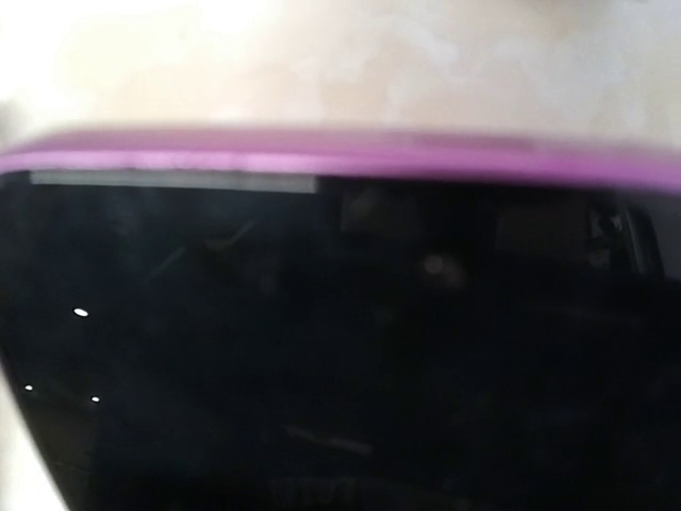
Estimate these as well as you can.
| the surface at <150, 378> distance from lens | 0.126 metres |
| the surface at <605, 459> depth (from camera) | 0.106 metres |
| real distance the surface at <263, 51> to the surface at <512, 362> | 0.088 metres |
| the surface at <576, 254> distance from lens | 0.108 metres |
